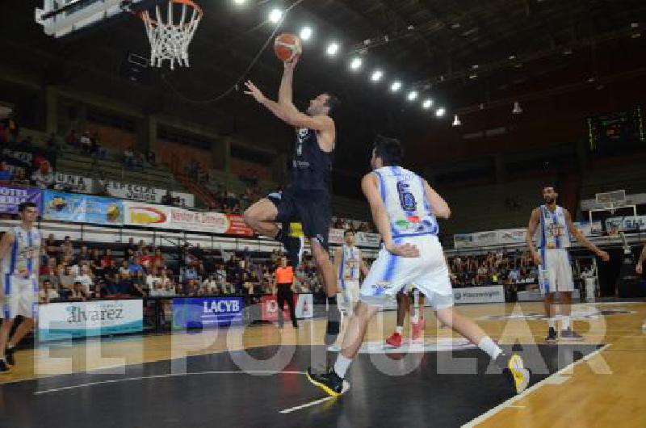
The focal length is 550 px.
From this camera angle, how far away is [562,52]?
76.8 feet

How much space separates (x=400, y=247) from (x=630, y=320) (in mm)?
7936

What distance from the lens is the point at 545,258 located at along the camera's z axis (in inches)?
294

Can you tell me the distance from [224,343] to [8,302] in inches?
140

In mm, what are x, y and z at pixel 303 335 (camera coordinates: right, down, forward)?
(-378, 2319, 10461)

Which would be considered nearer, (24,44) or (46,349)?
(46,349)

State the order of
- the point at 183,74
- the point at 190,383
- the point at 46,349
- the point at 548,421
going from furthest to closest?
the point at 183,74
the point at 46,349
the point at 190,383
the point at 548,421

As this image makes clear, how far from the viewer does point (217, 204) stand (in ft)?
77.0

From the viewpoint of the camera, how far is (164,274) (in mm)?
15570

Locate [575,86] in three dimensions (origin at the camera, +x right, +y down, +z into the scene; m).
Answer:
(13.16, -6.68, 28.59)

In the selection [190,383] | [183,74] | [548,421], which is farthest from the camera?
[183,74]

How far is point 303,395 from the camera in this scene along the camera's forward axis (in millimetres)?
4113

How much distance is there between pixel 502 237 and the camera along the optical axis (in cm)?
2873

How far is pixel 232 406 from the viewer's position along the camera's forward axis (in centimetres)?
384

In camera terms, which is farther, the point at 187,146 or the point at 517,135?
the point at 517,135

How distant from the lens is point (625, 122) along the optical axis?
2856 centimetres

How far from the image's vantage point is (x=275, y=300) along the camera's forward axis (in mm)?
17469

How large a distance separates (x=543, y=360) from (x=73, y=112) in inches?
855

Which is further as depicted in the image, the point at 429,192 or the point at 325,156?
the point at 325,156

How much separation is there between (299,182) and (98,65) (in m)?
19.4

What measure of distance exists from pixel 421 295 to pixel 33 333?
317 inches

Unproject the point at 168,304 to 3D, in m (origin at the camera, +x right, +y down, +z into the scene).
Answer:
(-4.18, 2.43, 14.81)

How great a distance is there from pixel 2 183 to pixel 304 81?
14915 mm
